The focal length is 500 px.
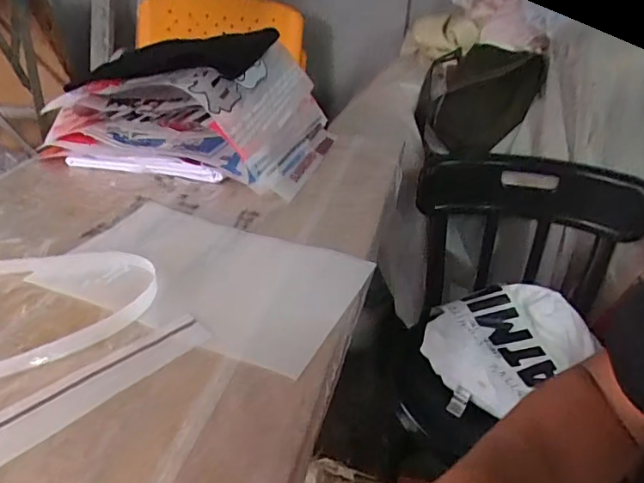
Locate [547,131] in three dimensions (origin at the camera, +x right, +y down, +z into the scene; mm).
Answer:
(432, -210, 965)

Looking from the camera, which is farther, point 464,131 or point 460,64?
point 460,64

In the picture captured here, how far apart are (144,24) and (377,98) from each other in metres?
0.790

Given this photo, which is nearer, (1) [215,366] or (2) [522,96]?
(1) [215,366]

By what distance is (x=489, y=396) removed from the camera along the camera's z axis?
0.810 meters

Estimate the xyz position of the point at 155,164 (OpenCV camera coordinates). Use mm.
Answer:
(-244, -113, 735)

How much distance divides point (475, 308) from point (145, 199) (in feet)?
2.047

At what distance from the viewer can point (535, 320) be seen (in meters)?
0.945

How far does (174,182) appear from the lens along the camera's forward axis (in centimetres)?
71.1

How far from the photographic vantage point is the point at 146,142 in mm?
744

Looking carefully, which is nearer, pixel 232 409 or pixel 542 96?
pixel 232 409

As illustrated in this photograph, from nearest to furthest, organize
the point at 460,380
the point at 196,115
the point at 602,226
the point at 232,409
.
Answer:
the point at 232,409 → the point at 196,115 → the point at 460,380 → the point at 602,226

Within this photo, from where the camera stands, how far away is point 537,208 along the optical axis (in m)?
0.967

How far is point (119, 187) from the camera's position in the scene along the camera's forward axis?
0.694 metres

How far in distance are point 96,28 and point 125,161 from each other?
957mm

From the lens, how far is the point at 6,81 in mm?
1362

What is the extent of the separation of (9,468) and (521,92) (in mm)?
1022

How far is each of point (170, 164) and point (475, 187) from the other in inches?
22.41

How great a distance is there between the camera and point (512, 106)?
1.017 m

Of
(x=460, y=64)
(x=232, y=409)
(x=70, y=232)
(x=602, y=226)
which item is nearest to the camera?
(x=232, y=409)

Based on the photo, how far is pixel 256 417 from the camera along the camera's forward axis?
1.227 feet

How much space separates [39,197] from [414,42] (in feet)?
3.832

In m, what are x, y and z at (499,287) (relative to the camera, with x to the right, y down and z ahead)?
(0.349, 0.090, 0.986)
